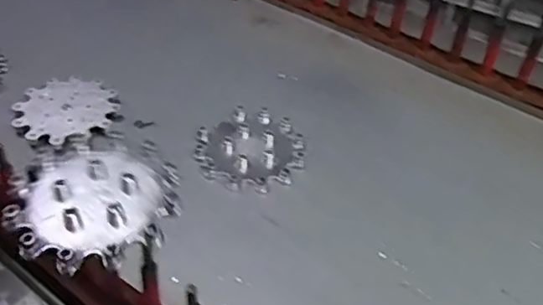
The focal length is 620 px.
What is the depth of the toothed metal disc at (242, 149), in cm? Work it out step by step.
Endpoints: (193, 148), (305, 148)
True size: about 15.1 cm
Size in the image = 305 - 193 = 112 px
Distance = focal length * true size / size in the image = 620 * 15.1 / 112 = 83.6 cm
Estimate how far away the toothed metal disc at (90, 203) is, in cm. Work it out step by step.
Endpoints: (1, 211), (179, 210)
True size: about 15.5 cm
Size in the image = sqrt((179 - 1)^2 + (211 - 210)^2) = 178 px
Distance = focal length * true size / size in the image = 620 * 15.5 / 178 = 54.0 cm
